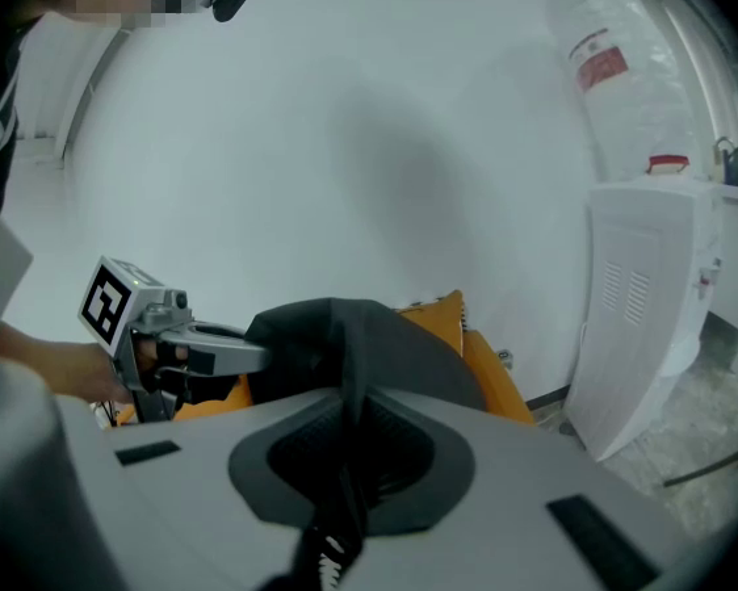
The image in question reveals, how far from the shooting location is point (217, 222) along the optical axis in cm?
50.1

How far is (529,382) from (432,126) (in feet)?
2.833

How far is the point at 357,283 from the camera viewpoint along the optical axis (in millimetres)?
527

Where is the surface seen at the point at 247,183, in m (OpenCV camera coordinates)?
(-0.337, -0.315, 0.448)

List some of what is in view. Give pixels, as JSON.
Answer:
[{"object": "backpack", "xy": [351, 335]}]

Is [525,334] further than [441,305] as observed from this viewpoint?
Yes

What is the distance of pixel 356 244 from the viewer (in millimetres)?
488

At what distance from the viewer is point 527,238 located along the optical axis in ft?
1.402

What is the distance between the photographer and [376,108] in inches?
13.96

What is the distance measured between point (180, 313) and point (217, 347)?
0.071 meters

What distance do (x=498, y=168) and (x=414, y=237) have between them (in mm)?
267

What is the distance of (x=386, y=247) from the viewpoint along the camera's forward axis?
0.483 m

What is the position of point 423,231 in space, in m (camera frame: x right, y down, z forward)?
(0.133, -0.153, 0.458)

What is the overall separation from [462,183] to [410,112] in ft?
0.676

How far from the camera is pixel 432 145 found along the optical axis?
14.87 inches

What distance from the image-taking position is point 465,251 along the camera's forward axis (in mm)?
463

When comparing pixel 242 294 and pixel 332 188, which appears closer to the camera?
pixel 332 188

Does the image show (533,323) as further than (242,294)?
No
